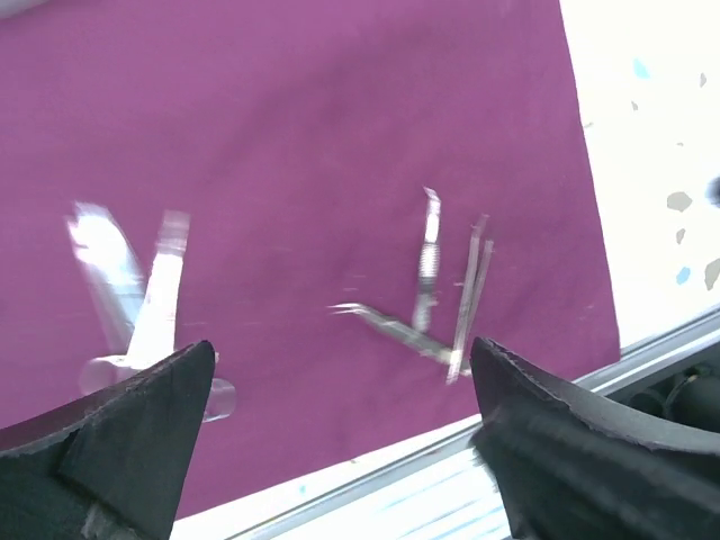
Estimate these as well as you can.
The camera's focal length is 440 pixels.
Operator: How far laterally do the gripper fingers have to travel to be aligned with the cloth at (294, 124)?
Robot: The off-center distance of the cloth at (294, 124) from the gripper centerline is 3.7 centimeters to the left.
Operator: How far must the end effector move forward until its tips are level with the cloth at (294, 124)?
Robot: Counting only the direction the gripper points, the cloth at (294, 124) is ahead of the jaw tips by 17.5 centimeters.
